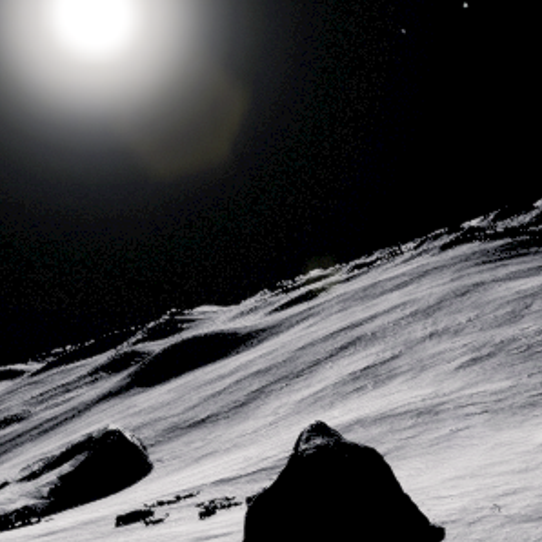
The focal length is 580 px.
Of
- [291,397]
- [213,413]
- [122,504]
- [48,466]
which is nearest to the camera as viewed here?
[122,504]

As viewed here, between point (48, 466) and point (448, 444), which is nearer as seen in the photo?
point (448, 444)

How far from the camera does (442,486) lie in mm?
14618

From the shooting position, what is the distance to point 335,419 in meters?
38.1

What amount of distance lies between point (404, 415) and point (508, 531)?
2142 centimetres

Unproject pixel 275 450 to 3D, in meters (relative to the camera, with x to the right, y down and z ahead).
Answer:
(0.38, 10.20, 31.95)

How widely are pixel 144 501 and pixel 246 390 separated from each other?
52419 millimetres

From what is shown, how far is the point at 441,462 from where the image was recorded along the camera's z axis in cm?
1882

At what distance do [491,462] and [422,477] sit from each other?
2.23 metres

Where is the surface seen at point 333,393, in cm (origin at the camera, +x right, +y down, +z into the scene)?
(616, 1202, 5417)

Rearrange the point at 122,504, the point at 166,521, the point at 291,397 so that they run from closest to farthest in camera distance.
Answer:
1. the point at 166,521
2. the point at 122,504
3. the point at 291,397

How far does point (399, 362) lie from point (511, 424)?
1301 inches

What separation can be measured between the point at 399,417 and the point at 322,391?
2810 cm

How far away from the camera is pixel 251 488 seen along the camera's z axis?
76.7 feet

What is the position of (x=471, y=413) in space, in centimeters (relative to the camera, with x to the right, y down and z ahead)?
(983, 709, 2649)

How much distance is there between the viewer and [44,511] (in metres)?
42.8

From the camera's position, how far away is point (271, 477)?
2481 cm

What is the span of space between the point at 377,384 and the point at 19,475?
34820 millimetres

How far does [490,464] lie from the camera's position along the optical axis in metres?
16.4

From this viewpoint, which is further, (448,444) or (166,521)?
(448,444)

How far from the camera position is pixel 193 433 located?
6612cm

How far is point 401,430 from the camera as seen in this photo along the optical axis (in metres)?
27.1

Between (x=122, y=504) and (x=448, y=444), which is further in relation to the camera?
(x=122, y=504)
